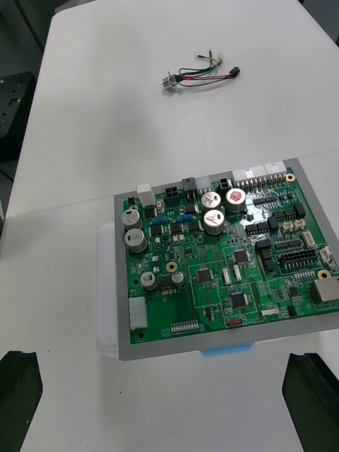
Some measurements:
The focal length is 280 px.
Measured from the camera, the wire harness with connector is 24.2in away.
